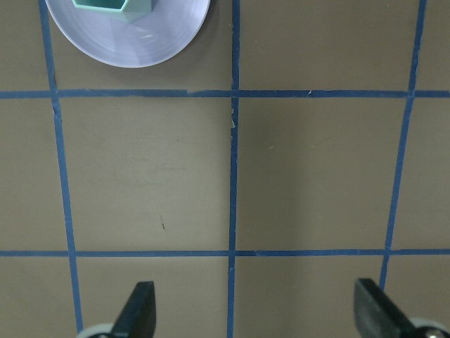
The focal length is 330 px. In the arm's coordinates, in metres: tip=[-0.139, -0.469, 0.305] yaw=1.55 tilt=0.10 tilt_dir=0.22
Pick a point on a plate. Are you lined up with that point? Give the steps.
Plate: pixel (133, 43)
Spot straight below the gripper: (231, 165)
Error right in the image ~ -0.122 m
Error up in the image ~ 0.164 m
Image right, in the arm's axes = (cos(yaw), sin(yaw)) = (cos(1.55), sin(1.55)) = (0.021, 1.000)
Image up, in the arm's axes = (-sin(yaw), cos(yaw)) = (-1.000, 0.021)
Move = error right * image right + error up * image up = -0.122 * (0.021, 1.000) + 0.164 * (-1.000, 0.021) = (-0.167, -0.119) m
Target = tip + move = (-0.139, -0.469) + (-0.167, -0.119) = (-0.306, -0.588) m
Distance to move = sqrt((-0.167)**2 + (-0.119)**2) = 0.205 m
Lined up (within 0.02 m)? 0.205 >= 0.02, so no
